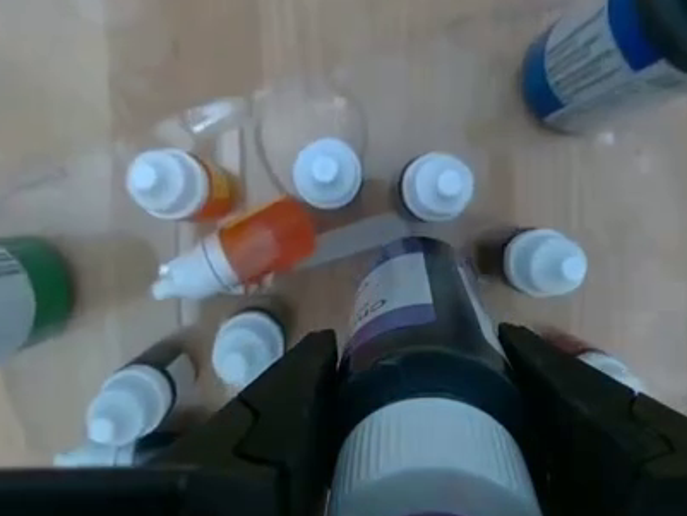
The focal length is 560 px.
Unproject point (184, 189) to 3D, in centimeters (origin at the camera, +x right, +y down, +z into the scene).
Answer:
(-3.9, -1.7, 13.7)

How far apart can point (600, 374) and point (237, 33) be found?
149 millimetres

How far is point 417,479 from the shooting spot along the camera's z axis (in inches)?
2.57

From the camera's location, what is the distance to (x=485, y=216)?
179 mm

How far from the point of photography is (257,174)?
17.8 cm

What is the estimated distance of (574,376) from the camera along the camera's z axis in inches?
3.14

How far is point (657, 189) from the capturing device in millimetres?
179

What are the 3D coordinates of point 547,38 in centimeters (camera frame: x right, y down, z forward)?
(5.9, -6.3, 15.6)

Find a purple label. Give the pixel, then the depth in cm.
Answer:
(410, 302), 10.1 cm

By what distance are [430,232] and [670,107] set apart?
0.293 feet

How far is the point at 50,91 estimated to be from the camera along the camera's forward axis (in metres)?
0.177

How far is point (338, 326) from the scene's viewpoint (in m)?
0.181

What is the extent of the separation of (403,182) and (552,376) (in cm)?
7.9

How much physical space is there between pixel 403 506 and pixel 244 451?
20mm

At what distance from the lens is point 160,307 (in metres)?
0.181

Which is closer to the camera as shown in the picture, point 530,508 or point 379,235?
point 530,508
